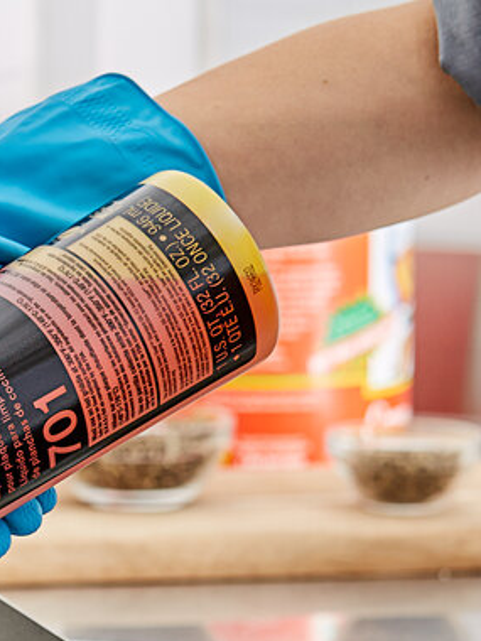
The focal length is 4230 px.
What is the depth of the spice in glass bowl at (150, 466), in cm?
211.3
